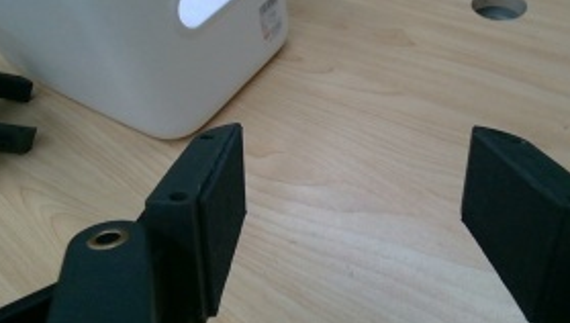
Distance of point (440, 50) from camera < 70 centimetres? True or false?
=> true
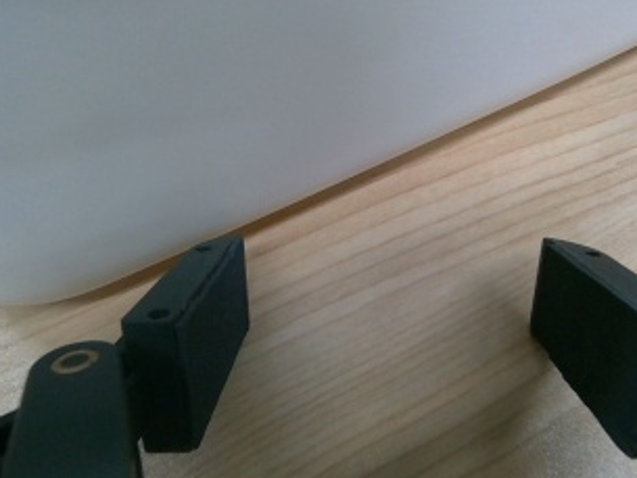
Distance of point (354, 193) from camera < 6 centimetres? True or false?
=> false
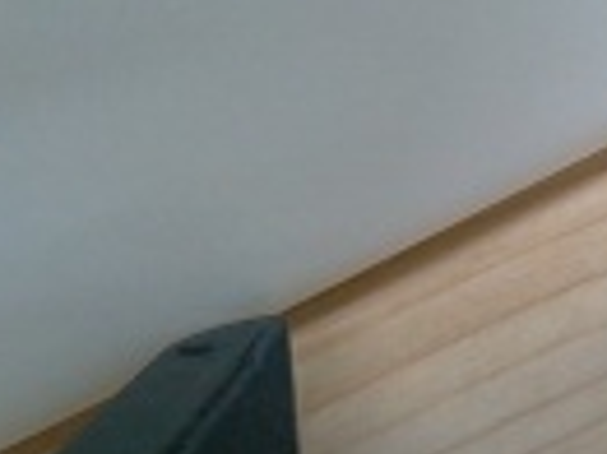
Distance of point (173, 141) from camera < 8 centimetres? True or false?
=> false
